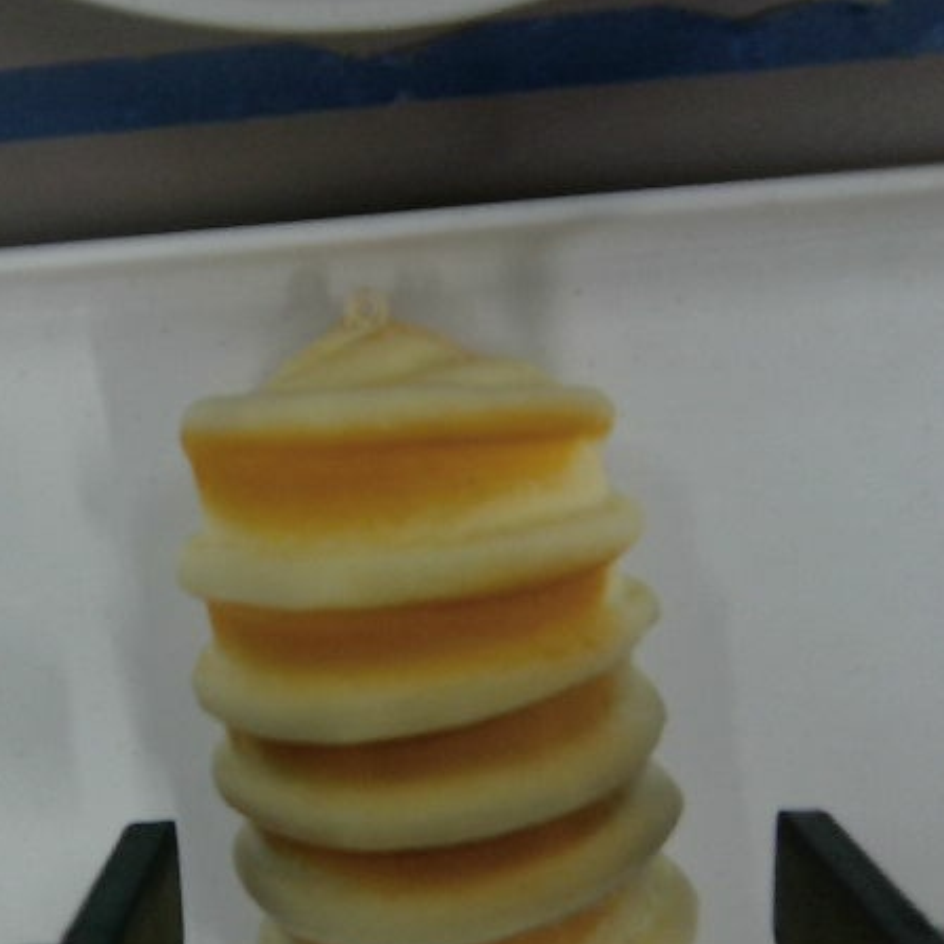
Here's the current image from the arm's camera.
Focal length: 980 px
Prompt: In which direction and by how much should the end effector translate sideways to align with the bread at (x=428, y=675), in meters?
Response: 0.008 meters left

Prompt: Give the up/down error between the gripper's forward axis and the bread at (x=428, y=675), measured in the wrist camera view. I need it in meters.
Response: 0.039 meters up

